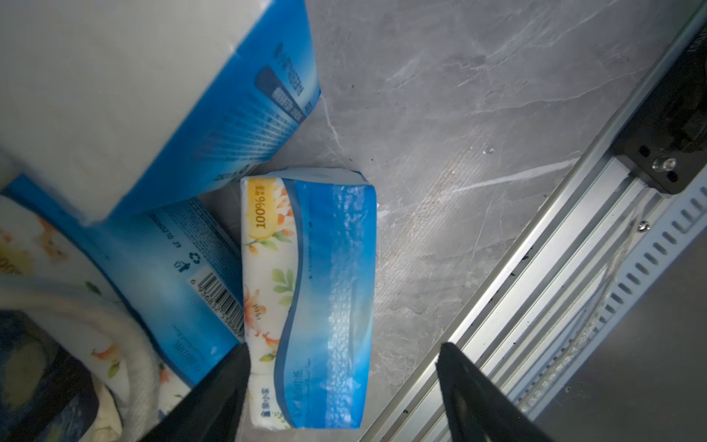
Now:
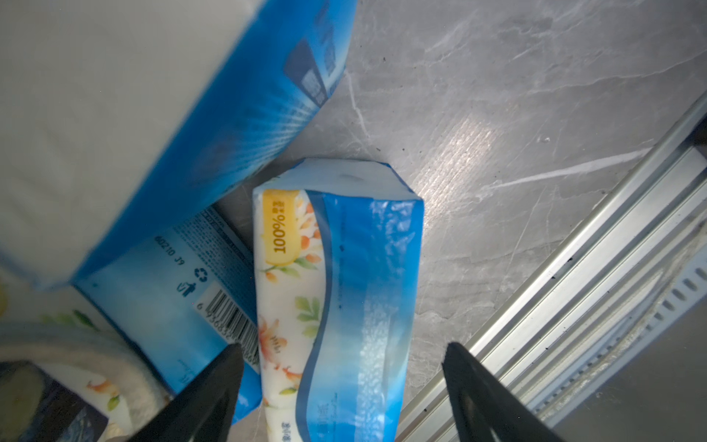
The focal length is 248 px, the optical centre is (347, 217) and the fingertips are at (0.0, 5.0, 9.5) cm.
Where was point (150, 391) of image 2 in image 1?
[147, 353]
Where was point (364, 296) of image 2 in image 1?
[330, 267]
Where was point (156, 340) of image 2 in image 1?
[154, 307]
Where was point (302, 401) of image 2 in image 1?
[279, 367]
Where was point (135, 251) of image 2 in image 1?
[141, 230]
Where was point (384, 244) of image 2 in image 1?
[344, 220]
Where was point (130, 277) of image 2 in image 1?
[136, 252]
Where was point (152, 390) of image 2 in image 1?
[149, 352]
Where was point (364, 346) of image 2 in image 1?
[331, 312]
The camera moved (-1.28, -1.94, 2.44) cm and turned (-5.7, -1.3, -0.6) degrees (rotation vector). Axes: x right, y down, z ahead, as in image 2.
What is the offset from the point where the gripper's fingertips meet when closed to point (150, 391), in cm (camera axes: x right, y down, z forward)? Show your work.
In image 1: (147, 353)
Lens distortion: small
Without the rotation = (147, 353) rotated by (5.7, 1.3, 0.6) degrees = (164, 319)
Parallax in y = 319 - 391 = -72 px
Pixels from centre = 319 - 217 = 102 px
Depth = (focal length * move down - pixels from centre * move ahead) / parallax = (248 * (-1.94) - 102 * 2.44) / (-72) = (-481.12 - 248.88) / (-72) = -730 / (-72) = 10.1 cm
Right of the camera ≈ -8.0 cm
Down from the camera ≈ 6.7 cm
Offset = (right, down, depth) - fingertips = (-8.0, 6.7, 10.1) - (0.0, 5.0, 9.5) = (-8.0, 1.7, 0.6) cm
Would closing now pinch that exact spot? no
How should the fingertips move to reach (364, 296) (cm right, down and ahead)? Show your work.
In image 1: (330, 267)
Lens distortion: small
Without the rotation = (330, 267) rotated by (5.7, 1.3, 0.6) degrees = (335, 242)
Parallax in y = 242 - 296 = -54 px
Pixels from centre = 242 - 217 = 25 px
Depth = (focal length * move down - pixels from centre * move ahead) / parallax = (248 * (-1.94) - 25 * 2.44) / (-54) = (-481.12 - 61) / (-54) = -542.12 / (-54) = 10.0 cm
Right of the camera ≈ 0.7 cm
Down from the camera ≈ 3.0 cm
Offset = (right, down, depth) - fingertips = (0.7, 3.0, 10.0) - (0.0, 5.0, 9.5) = (0.7, -2.0, 0.5) cm
Would closing now pinch that exact spot? maybe
